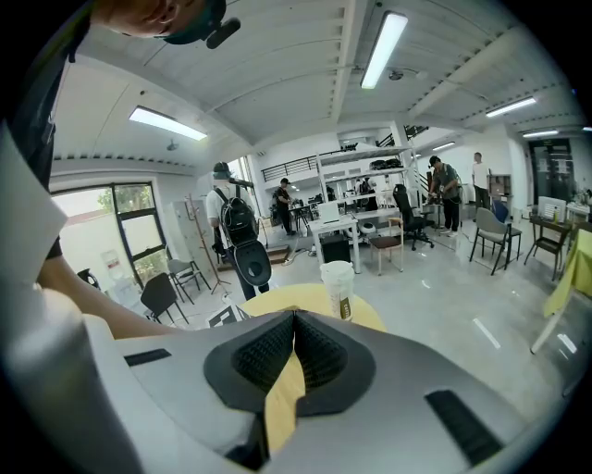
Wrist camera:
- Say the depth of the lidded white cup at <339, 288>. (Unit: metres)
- 0.34 metres
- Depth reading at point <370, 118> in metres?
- 2.28 metres
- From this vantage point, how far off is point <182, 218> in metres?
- 2.37 metres
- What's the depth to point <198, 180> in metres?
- 3.22 metres
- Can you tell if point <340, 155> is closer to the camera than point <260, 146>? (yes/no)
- Yes
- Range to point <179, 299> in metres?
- 2.11 metres
